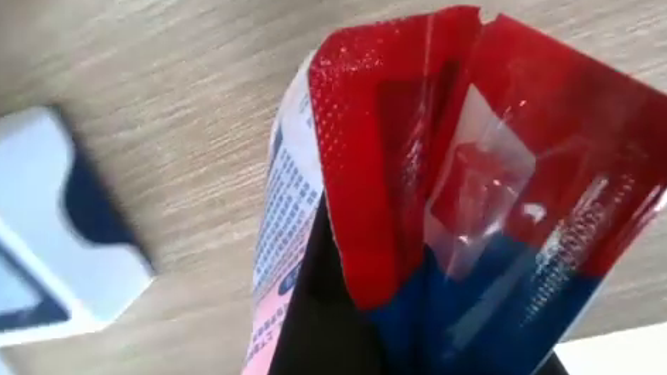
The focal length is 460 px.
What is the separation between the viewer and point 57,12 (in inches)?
7.75

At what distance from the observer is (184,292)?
0.253 m

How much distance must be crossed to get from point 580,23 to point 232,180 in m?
0.155

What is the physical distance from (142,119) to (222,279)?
91mm

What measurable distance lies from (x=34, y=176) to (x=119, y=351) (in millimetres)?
133

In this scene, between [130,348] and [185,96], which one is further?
[130,348]

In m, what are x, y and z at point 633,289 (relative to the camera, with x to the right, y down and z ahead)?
(0.136, 0.046, 0.204)

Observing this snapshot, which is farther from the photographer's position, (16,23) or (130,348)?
(130,348)

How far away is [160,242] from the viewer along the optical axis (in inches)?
9.48

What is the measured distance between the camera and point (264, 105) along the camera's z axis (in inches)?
7.76

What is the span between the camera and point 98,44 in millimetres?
199

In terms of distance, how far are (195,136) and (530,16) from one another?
146mm

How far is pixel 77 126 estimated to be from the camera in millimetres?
220

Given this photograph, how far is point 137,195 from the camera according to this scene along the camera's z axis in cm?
23.1

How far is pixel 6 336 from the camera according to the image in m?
0.224

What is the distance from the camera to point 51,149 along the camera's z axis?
21.2 centimetres

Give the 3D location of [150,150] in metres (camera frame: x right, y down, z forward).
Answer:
(-0.086, -0.017, 0.218)

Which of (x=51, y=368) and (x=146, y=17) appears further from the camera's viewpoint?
(x=51, y=368)

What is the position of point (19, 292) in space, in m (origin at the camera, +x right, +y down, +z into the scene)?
(-0.143, 0.048, 0.210)

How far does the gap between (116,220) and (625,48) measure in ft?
0.779

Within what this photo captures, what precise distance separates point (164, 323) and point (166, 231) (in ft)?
0.211
